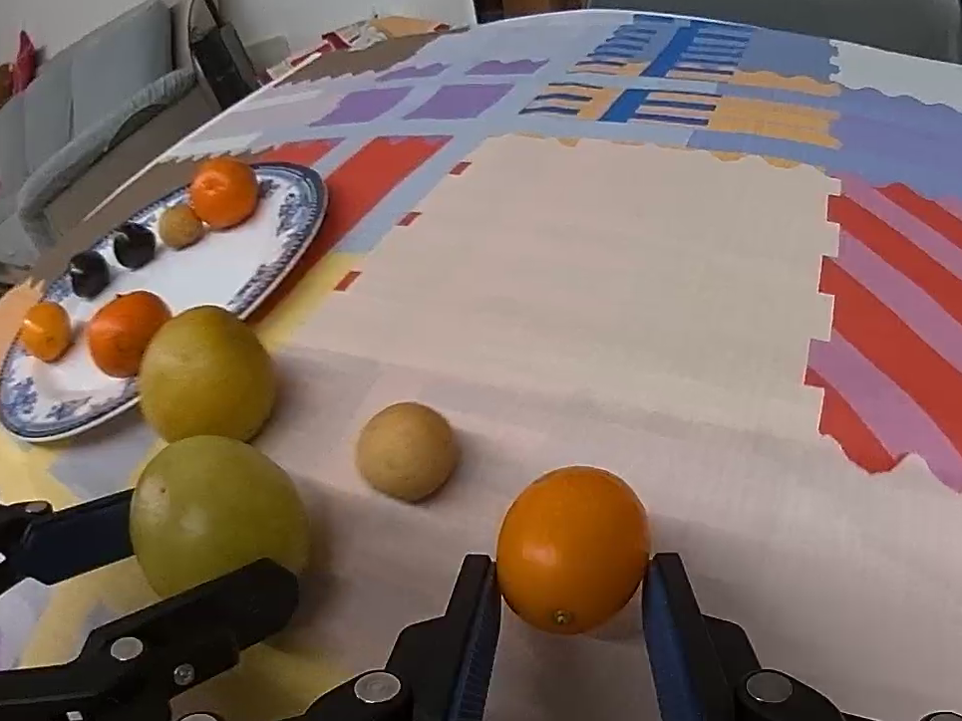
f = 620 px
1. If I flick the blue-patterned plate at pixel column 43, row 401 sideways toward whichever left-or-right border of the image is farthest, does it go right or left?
Right
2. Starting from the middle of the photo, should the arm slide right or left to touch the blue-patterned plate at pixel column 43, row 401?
Left
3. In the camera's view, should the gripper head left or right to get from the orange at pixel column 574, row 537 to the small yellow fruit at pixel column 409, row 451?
Left
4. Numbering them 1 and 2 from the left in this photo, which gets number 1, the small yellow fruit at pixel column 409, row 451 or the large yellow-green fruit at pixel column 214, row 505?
The large yellow-green fruit
